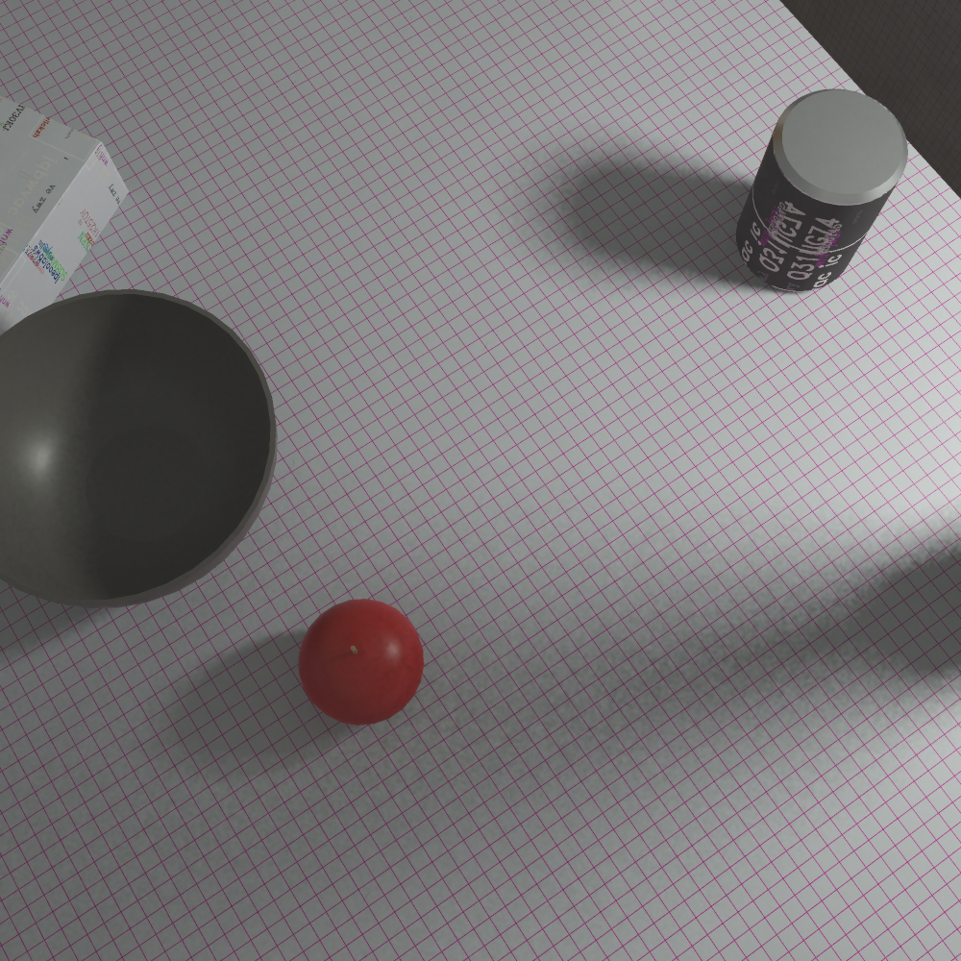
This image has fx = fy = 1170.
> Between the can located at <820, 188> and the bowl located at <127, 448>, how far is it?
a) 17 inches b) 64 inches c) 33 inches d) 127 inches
a
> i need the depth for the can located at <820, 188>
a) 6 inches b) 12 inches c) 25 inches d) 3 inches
c
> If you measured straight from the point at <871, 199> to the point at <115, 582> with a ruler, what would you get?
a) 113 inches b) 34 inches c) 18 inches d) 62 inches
c
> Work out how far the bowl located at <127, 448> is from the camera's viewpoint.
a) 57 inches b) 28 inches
b
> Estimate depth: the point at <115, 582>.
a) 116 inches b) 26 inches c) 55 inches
b
